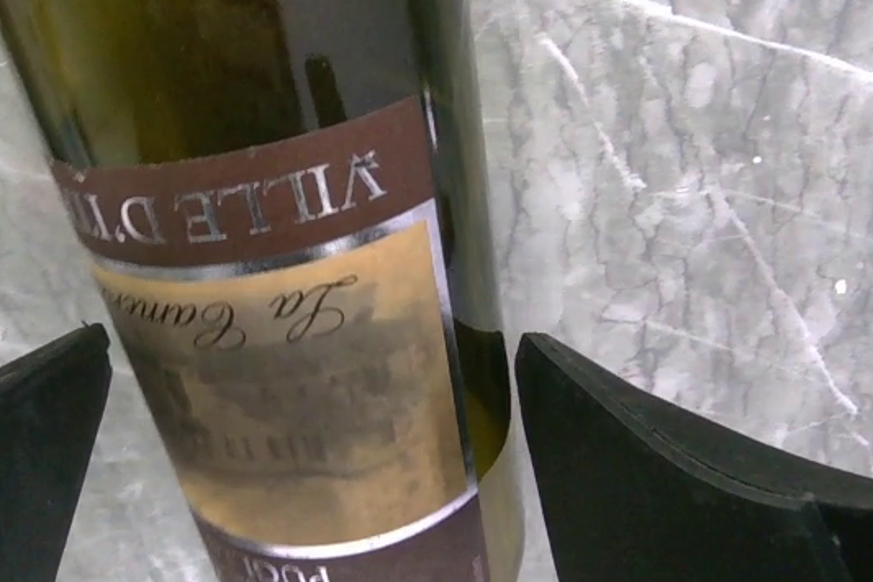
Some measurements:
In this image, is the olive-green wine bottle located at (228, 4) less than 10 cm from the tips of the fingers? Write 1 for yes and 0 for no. 1
